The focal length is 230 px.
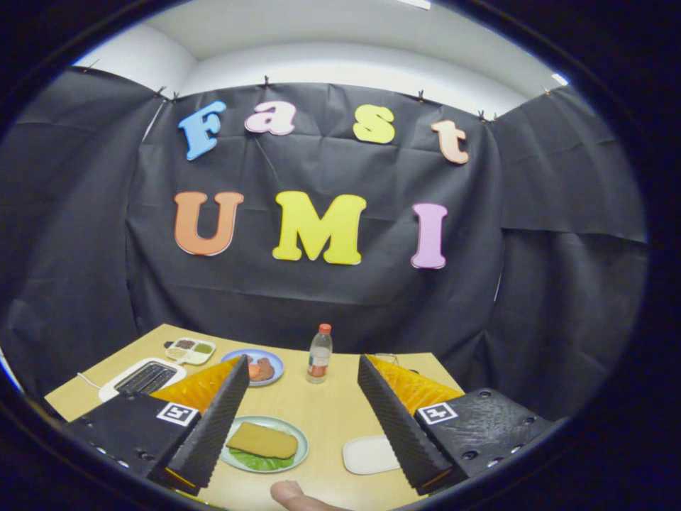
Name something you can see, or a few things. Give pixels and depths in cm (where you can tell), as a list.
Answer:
- blue round plate (272, 359): 66.5 cm
- round pale green plate (300, 434)
- white two-slot toaster (144, 377): 25.4 cm
- white divided tray (190, 351): 58.6 cm
- leafy greens (260, 462)
- small white rounded tray (368, 454)

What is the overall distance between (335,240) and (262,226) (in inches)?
12.07

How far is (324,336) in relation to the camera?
0.581m

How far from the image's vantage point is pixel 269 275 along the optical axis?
2.981 ft

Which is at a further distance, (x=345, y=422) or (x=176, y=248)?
(x=176, y=248)

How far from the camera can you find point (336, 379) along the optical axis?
0.628 m

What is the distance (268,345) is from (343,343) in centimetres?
33.5

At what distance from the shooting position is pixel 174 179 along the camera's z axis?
2.628ft

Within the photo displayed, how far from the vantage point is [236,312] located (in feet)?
2.875

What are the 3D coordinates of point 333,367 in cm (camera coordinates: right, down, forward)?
(-1.0, 44.0, 70.0)

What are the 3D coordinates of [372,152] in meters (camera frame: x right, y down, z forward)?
(0.155, -0.521, 0.911)

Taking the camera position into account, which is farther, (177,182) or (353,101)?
(353,101)

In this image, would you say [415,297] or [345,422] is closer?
[345,422]

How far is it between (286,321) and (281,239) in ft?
1.300

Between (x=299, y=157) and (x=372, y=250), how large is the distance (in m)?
0.551

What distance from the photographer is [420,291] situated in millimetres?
973

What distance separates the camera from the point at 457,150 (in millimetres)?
911

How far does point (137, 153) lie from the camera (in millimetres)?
680
